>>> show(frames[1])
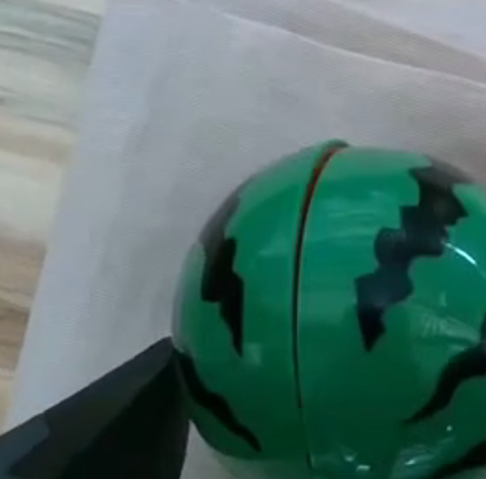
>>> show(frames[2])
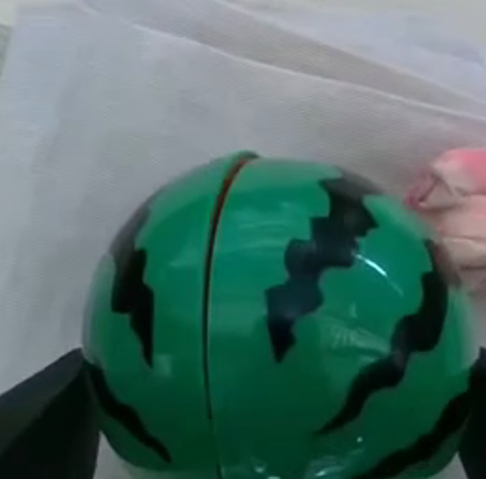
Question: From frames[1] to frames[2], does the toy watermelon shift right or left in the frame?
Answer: left

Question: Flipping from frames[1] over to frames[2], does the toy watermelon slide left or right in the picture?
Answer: left

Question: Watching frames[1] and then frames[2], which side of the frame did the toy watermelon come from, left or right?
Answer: right

